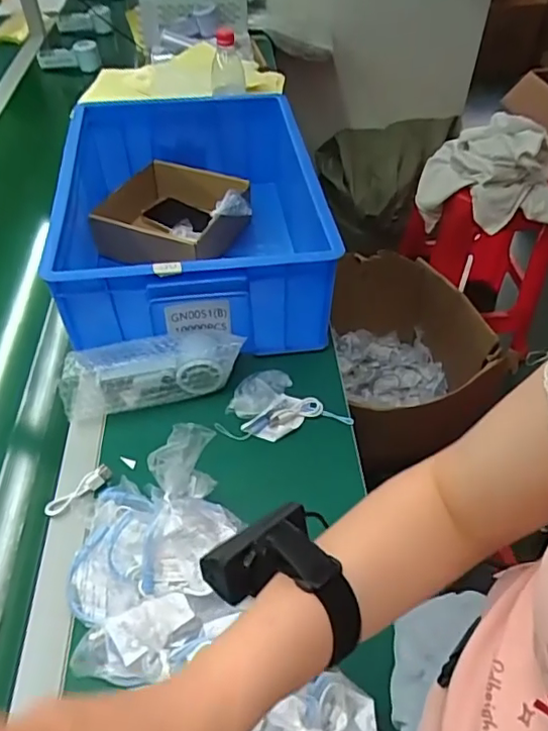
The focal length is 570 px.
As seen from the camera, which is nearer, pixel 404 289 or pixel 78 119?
pixel 78 119

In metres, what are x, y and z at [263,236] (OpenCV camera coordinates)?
(-0.017, -0.211, 0.934)

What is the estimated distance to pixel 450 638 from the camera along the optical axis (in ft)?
1.379

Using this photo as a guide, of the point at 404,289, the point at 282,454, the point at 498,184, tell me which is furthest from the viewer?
the point at 404,289

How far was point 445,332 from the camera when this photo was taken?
150.8 cm

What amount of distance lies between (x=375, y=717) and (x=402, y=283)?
1.206 metres

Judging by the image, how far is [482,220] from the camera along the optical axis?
140.7 centimetres

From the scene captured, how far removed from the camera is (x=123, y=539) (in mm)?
539

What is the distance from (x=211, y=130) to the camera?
3.170ft

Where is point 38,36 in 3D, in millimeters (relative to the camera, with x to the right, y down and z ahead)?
(-615, -860, 1492)

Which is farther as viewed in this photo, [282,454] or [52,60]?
[52,60]

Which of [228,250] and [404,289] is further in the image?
[404,289]

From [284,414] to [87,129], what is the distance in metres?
0.599

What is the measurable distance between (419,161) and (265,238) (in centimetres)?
107.2

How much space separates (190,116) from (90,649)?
79.2 cm

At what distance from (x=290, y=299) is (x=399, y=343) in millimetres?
1035

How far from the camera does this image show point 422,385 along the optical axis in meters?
1.569

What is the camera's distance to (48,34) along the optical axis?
1566 millimetres

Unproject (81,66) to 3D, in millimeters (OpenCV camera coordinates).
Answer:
(-481, -747, 1423)

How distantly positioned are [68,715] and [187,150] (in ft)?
3.069

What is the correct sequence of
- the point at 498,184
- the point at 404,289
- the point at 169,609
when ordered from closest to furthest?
the point at 169,609
the point at 498,184
the point at 404,289

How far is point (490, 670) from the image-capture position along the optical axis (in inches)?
11.94

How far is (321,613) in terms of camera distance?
29.5 centimetres
